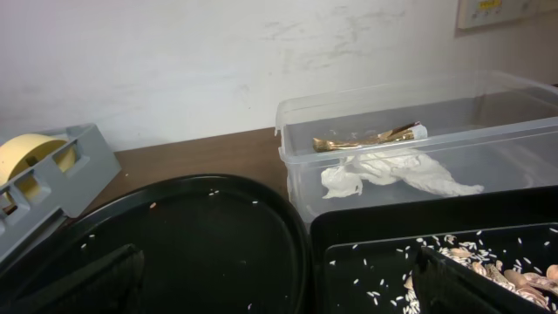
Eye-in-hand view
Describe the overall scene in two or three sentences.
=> Two black trays sit in the foreground, the one on the right holding small white grains and pinkish-tan pieces. Behind them, a clear plastic bin contains a crumpled white item and something shiny and gold-coloured, and a grey holder with a yellowish roll is at the left. A pale wall fills the background.
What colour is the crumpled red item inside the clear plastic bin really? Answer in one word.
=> White
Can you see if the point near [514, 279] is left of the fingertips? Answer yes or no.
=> no
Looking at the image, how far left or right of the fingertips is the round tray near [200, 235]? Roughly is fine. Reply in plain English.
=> Measured sideways from the fingers, the position of the round tray near [200, 235] is 10 cm left.
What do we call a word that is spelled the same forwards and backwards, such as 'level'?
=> A word that reads the same in both directions is called a palindrome.
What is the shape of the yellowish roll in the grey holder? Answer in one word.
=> Round
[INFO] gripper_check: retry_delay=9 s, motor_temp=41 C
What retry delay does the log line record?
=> 9 s
